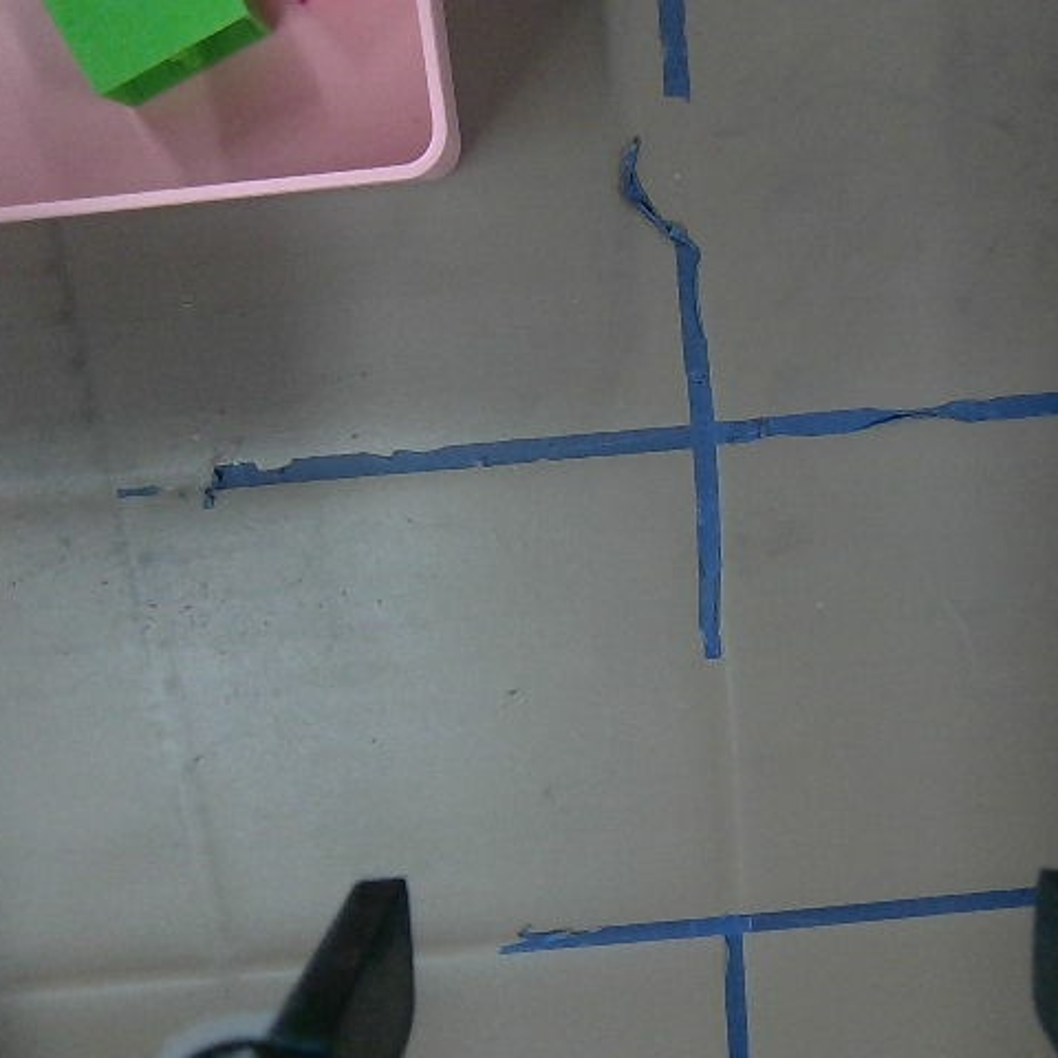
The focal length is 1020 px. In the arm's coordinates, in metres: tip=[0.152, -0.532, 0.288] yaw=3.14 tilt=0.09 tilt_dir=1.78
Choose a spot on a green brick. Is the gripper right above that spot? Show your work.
Green brick: at (135, 45)
Going straight down, the gripper lands at: (657, 540)
Gap right in the image ≈ -0.185 m
Gap up in the image ≈ 0.193 m
Image right, in the arm's axes = (cos(yaw), sin(yaw)) = (cos(3.14), sin(3.14)) = (-1.000, 0.002)
Image up, in the arm's axes = (-sin(yaw), cos(yaw)) = (-0.002, -1.000)
Move = gap right × image right + gap up × image up = -0.185 × (-1.000, 0.002) + 0.193 × (-0.002, -1.000) = (0.185, -0.193) m
Goal = tip + move = (0.152, -0.532) + (0.185, -0.193) = (0.337, -0.725) m
Length of the move = √(0.185² + (-0.193)²) = 0.267 m
Lined up (within 0.02 m)? 0.267 ≥ 0.02, so no
